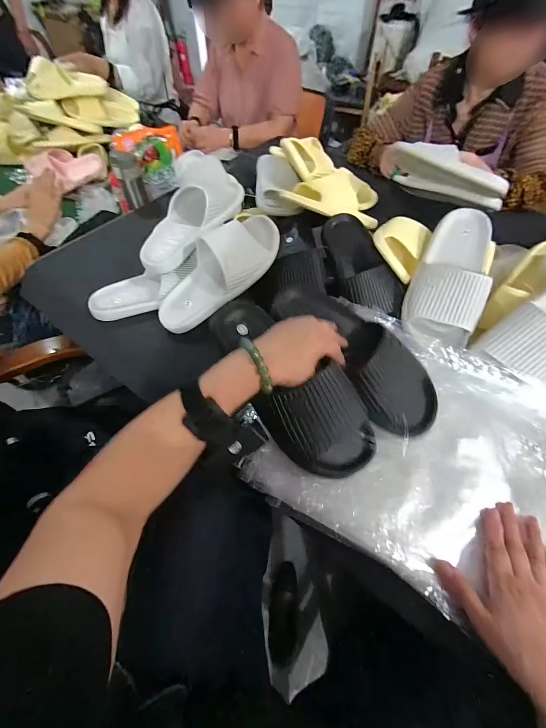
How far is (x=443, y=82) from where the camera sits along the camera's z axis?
83.1cm

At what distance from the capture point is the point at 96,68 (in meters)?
1.188

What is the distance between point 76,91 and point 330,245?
119.1 cm

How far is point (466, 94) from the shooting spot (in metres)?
0.811

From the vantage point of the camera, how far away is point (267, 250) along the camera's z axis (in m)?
0.516

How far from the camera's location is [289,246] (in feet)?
2.053

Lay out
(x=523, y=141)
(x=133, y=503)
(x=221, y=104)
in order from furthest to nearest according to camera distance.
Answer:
1. (x=221, y=104)
2. (x=523, y=141)
3. (x=133, y=503)

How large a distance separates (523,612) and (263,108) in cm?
156.4

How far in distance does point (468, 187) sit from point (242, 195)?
0.522 metres

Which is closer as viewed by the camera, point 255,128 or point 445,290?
point 445,290

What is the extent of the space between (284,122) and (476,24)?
63.9 centimetres

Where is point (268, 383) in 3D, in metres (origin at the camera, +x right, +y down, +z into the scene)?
(-0.004, 0.019, 0.296)

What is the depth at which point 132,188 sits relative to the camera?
804mm

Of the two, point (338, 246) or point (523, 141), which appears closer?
point (338, 246)

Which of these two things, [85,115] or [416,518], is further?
[85,115]

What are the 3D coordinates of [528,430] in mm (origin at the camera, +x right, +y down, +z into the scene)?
(348, 91, 406)

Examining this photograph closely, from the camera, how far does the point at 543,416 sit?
1.335 ft

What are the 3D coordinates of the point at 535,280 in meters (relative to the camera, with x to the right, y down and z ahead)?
(0.431, -0.138, 0.490)

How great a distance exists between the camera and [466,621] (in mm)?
317

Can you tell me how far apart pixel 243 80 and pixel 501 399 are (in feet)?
4.641

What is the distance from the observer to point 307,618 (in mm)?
914

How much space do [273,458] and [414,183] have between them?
779mm

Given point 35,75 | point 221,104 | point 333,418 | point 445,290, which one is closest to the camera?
point 333,418
